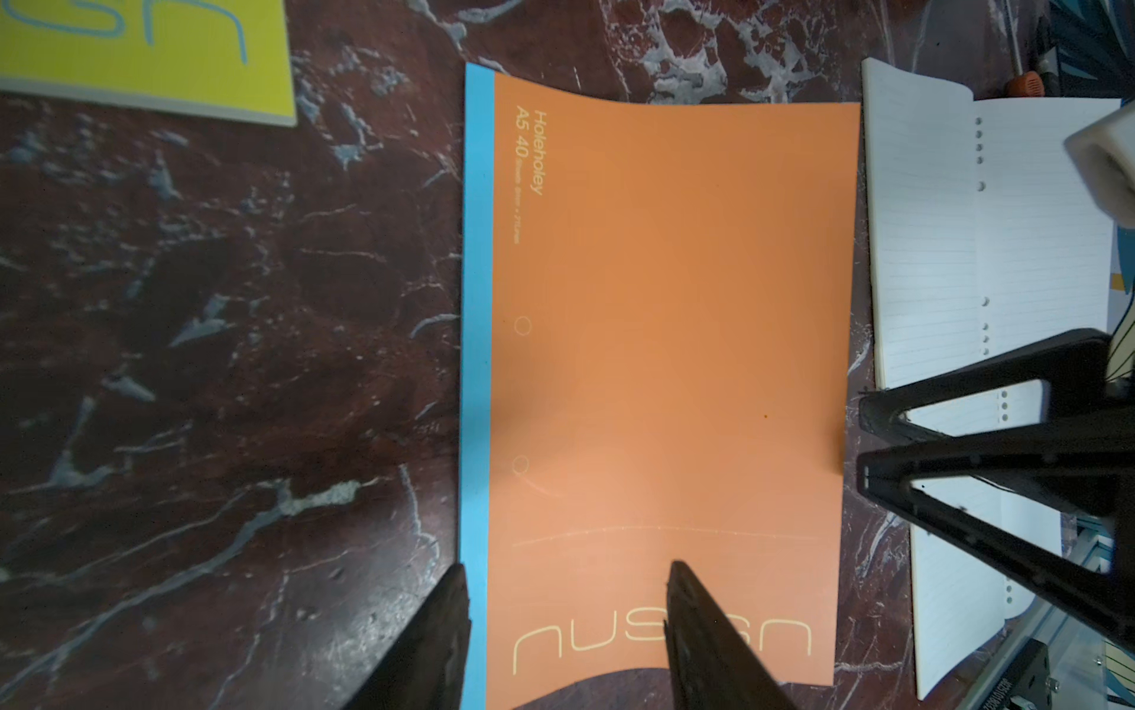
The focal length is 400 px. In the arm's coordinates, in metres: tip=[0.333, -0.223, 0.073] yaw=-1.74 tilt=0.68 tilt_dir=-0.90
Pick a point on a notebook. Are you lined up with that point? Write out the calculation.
Notebook: pixel (991, 230)
Where the gripper would land, going straight down: (492, 504)
Gap right in the picture ~ 0.417 m
Gap up in the picture ~ 0.149 m
Picture right, in the arm's axes = (cos(yaw), sin(yaw)) = (cos(-1.74), sin(-1.74)) = (-0.168, -0.986)
Picture up, in the arm's axes = (-sin(yaw), cos(yaw)) = (0.986, -0.168)
Move = gap right * picture right + gap up * picture up = 0.417 * (-0.168, -0.986) + 0.149 * (0.986, -0.168) = (0.077, -0.436) m
Goal = tip + move = (0.333, -0.223) + (0.077, -0.436) = (0.410, -0.659) m
Distance to move = sqrt(0.077**2 + (-0.436)**2) = 0.443 m
Lined up (within 0.02 m)? 0.443 >= 0.02, so no
